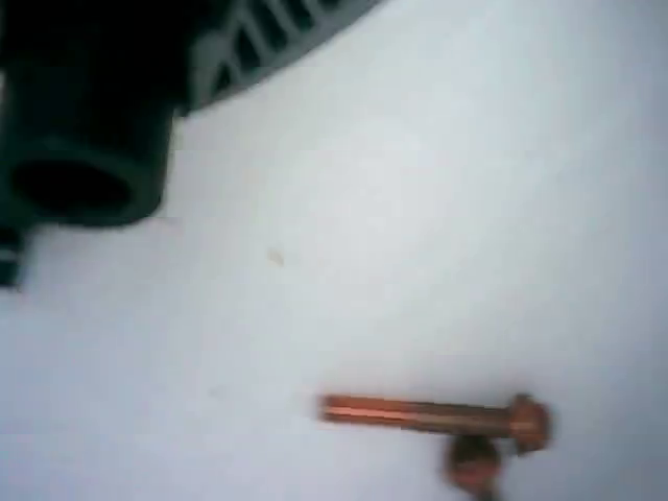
Q1. How far apart, point to point, are the spot at pixel x=446, y=454 and the loose bolt at x=428, y=416? Report lengths in cm.
A1. 1.9

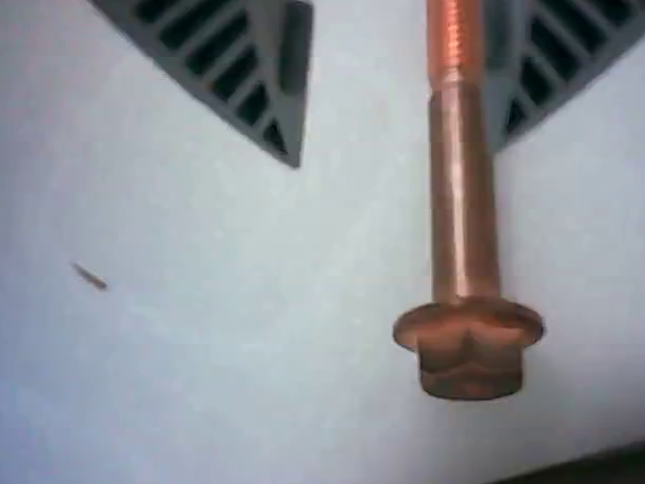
Q2. How far apart, point to point, are the spot at pixel x=109, y=70 and the spot at pixel x=167, y=107? Report lengths in cm.
A2. 1.9

